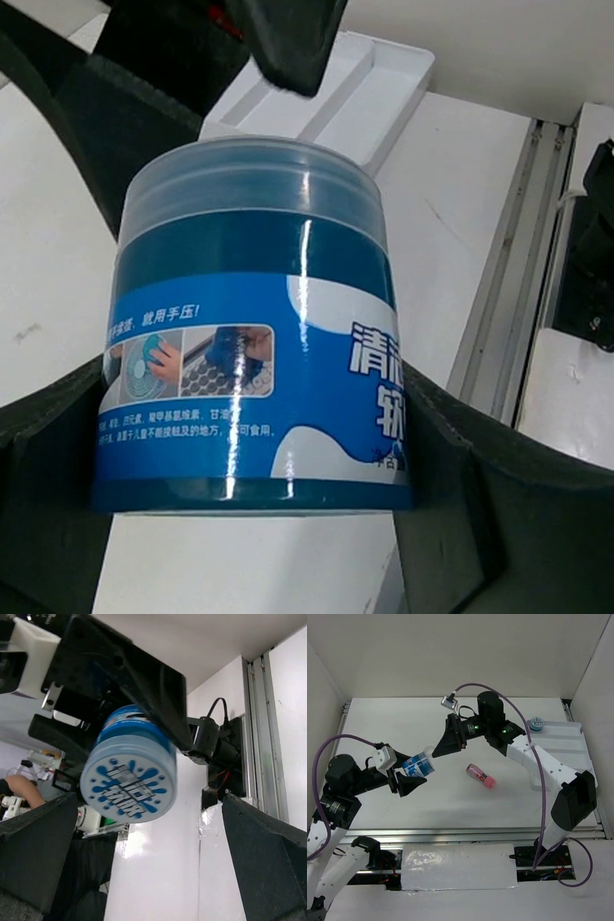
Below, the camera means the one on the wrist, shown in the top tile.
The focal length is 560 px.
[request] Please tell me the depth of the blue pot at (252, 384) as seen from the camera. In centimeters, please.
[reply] Roughly 9.1 centimeters.
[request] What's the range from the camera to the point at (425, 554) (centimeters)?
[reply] Depth: 10.3 centimeters.
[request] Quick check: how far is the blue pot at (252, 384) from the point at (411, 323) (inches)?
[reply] I'd say 18.4 inches.
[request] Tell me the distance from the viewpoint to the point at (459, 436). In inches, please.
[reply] It's about 3.6 inches away.
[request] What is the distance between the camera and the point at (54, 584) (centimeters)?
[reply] The point at (54, 584) sits about 9.3 centimeters away.
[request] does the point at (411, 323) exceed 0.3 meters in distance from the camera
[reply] Yes.
